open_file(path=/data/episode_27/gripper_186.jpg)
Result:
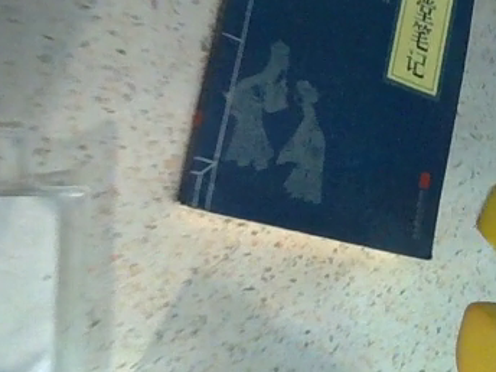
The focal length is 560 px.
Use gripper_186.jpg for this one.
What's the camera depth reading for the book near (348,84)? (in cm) 24.5 centimeters
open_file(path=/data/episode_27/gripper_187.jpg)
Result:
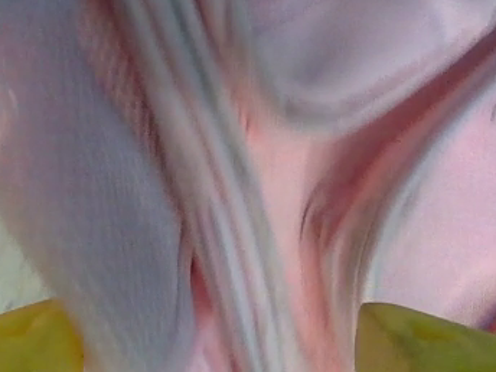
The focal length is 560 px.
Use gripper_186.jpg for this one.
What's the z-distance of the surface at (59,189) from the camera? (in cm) 18.8 centimeters
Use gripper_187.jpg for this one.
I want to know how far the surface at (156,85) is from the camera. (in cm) 10.5 centimeters
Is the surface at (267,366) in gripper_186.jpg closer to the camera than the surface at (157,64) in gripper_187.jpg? No
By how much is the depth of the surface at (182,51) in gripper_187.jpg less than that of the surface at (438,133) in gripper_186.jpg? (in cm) 16.5 centimeters
